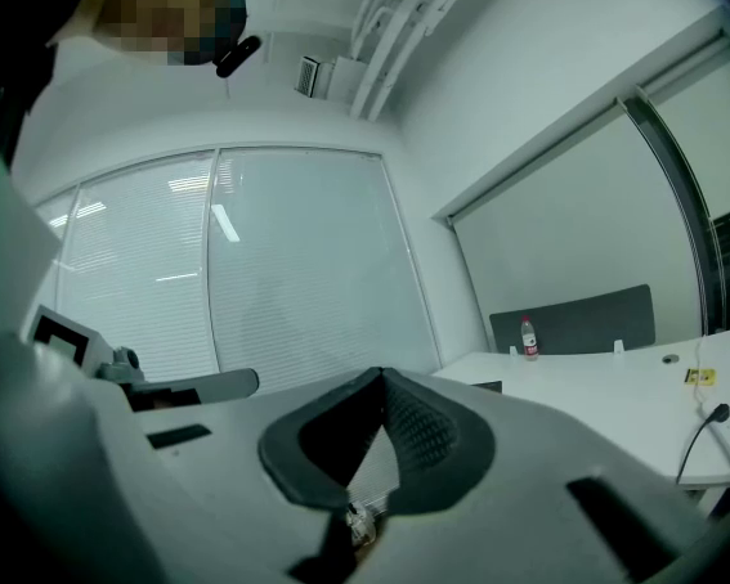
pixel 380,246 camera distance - 1.16 metres.
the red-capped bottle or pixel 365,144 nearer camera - The red-capped bottle.
